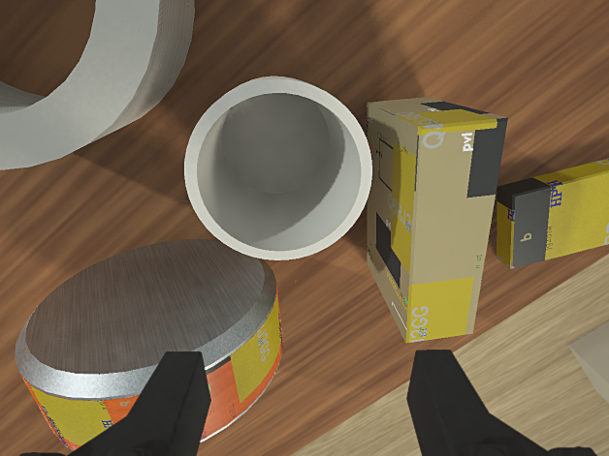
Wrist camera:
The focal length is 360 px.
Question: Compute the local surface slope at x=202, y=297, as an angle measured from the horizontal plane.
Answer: 90 degrees

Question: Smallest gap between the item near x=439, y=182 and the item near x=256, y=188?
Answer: 1.2 centimetres

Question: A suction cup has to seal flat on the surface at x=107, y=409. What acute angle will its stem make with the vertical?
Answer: 2 degrees

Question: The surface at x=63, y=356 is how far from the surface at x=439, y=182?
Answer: 11.8 centimetres

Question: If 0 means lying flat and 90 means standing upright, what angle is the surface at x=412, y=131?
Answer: 90 degrees

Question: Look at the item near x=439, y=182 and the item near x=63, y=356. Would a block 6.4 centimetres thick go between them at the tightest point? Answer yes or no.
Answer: no

